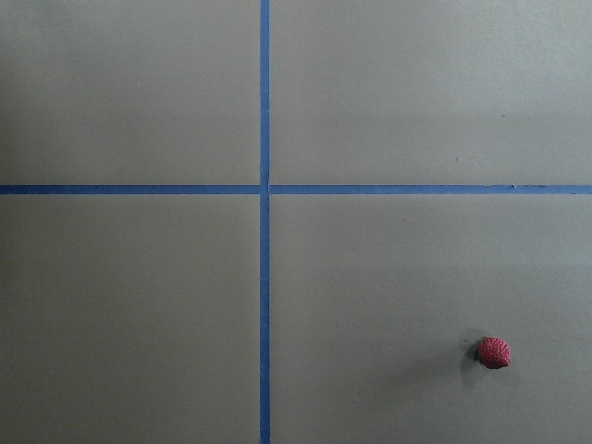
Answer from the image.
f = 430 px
Between point (67, 310) and point (176, 252), how far is it? (Unit: inches) 4.8 in
What depth does the camera see point (211, 208) at? (Unit: inches) 17.6 in
Checking: how far is point (67, 310) from my camera right now? (Unit: inches) 17.0 in
Can you estimate how far point (104, 49) is from point (524, 48)? (Unit: inches) 18.0 in
Find the depth of point (176, 252). (Unit: inches) 17.4 in
How far away from the viewer does point (147, 425) sit? (Unit: inches) 16.7 in
Camera-to-point (529, 431) range? (Unit: inches) 17.2 in
